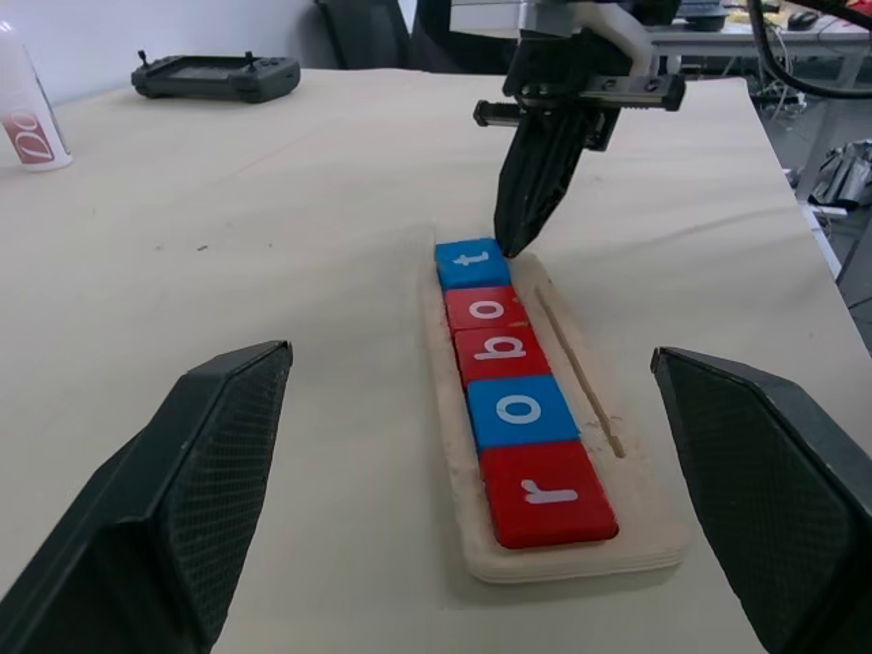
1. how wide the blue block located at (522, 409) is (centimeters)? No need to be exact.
around 3 centimeters
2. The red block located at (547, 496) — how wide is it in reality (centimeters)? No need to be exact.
around 3 centimeters
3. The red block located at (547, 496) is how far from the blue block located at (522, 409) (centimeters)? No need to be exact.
around 4 centimeters
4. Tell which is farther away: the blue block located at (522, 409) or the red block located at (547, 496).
the blue block
